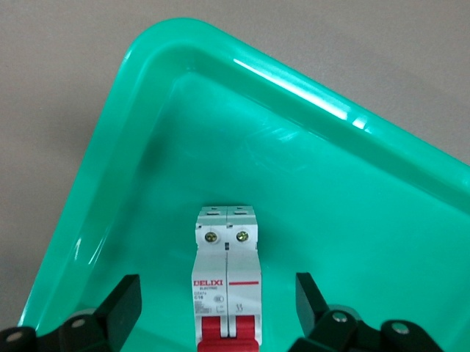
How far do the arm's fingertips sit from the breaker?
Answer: About 0.9 inches from the breaker.
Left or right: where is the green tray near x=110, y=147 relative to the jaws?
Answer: Left, I think.
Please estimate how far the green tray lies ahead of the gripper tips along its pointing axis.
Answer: 0.3 inches or so.
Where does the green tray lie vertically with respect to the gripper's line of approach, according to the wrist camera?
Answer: Estimate: 3.0 inches up.
